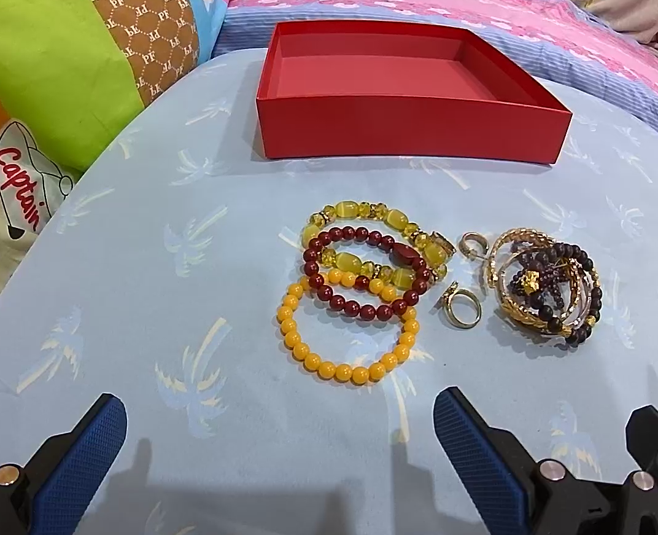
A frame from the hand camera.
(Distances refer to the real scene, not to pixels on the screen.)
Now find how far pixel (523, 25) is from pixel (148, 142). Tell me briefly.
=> Looks like 25.7 inches.
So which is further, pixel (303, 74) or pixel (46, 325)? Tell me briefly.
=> The farther one is pixel (303, 74).
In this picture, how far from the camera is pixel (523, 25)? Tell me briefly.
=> 20.3 inches, roughly.
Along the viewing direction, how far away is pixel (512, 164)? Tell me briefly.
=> Maybe 10.4 inches.
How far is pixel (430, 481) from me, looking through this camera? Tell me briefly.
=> It's roughly 5.2 inches from the lens.
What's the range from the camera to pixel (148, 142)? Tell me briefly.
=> Roughly 11.3 inches from the viewpoint.
